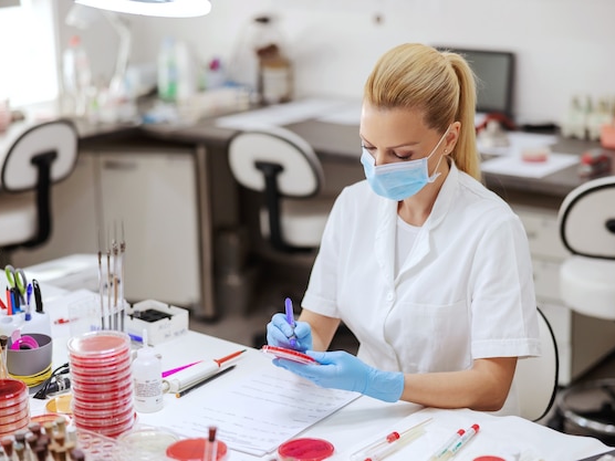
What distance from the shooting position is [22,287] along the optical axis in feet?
6.19

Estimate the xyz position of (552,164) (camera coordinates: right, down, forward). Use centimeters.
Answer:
(77, -21, 323)

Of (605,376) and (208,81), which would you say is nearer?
(605,376)

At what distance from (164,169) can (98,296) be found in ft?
5.98

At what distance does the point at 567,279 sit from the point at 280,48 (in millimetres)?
1883

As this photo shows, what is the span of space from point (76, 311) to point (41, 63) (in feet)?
8.18

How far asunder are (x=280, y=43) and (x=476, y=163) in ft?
8.07

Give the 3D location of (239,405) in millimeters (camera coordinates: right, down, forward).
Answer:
(-115, 295, 1740)

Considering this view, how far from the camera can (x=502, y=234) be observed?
1847mm

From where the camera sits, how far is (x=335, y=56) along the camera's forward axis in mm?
4218

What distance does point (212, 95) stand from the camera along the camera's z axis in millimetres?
4128

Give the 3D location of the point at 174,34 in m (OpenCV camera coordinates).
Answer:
(-0.60, -0.88, 4.65)

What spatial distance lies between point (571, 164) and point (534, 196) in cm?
21

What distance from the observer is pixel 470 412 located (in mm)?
1712

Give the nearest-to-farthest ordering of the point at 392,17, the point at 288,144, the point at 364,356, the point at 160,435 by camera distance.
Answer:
the point at 160,435
the point at 364,356
the point at 288,144
the point at 392,17

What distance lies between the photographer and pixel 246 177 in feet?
11.6

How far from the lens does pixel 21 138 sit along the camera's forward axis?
3379 millimetres

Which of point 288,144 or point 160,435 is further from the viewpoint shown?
point 288,144

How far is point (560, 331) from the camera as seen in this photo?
10.6 feet

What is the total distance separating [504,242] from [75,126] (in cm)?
226

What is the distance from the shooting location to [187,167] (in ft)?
12.8

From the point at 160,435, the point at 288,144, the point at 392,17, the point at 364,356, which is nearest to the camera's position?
the point at 160,435

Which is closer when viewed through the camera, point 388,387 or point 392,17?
point 388,387
